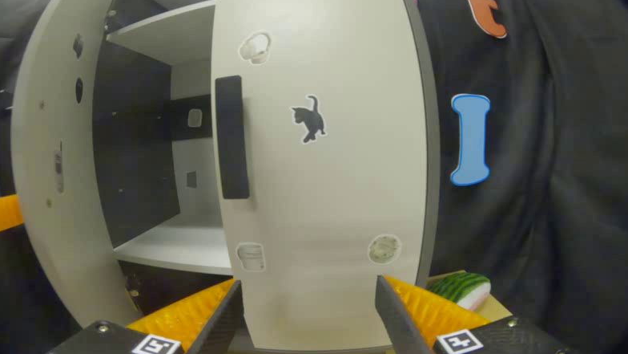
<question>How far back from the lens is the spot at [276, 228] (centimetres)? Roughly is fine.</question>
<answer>30</answer>
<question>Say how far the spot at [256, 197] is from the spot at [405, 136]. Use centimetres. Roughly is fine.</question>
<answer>19</answer>
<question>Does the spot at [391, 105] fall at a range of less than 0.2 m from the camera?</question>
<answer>no</answer>
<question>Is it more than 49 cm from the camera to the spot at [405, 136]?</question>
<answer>no</answer>
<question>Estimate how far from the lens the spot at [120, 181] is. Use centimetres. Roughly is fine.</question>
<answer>37</answer>
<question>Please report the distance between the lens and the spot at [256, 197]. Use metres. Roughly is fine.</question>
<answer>0.29</answer>
